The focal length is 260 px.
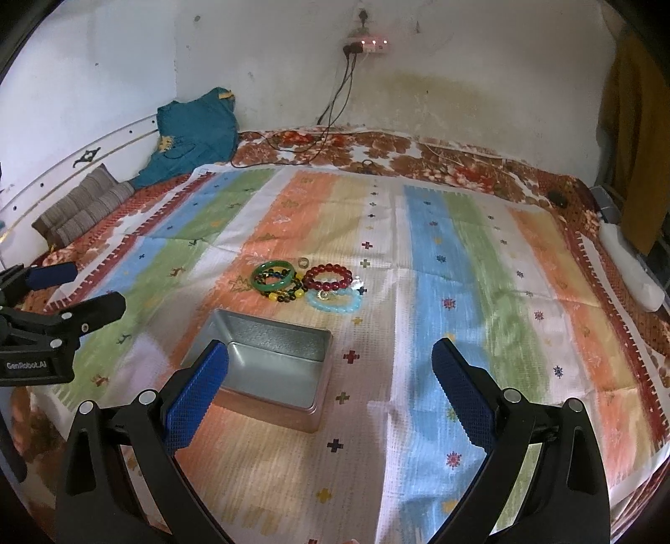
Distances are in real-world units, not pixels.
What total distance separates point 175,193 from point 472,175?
0.95 m

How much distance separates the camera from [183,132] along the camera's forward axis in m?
0.81

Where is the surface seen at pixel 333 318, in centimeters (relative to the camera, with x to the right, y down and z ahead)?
(-0.2, 6.0, 34.2)

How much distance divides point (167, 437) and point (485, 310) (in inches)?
16.10

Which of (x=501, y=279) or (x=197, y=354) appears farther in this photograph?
(x=501, y=279)

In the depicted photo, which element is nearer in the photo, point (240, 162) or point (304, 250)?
point (304, 250)

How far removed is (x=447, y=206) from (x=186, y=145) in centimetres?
91.8

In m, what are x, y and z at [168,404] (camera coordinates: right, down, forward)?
(-0.052, 0.041, 0.061)

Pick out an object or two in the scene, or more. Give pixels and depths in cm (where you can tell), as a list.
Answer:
- striped cloth (460, 258): 43.9 cm
- pale blue bracelet (333, 303)
- green bangle (273, 275)
- red bead bracelet (328, 279)
- empty open metal tin (270, 325): 26.2 cm
- small ring (302, 262)

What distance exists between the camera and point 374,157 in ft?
2.62

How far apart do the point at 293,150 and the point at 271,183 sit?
283 mm

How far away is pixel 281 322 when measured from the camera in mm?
255

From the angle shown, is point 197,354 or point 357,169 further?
point 357,169

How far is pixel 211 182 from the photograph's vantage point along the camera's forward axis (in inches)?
27.24

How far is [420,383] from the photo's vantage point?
0.871 ft

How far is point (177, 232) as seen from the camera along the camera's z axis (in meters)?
0.48

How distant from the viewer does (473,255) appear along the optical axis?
1.477 feet

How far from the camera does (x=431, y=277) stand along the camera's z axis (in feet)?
1.29
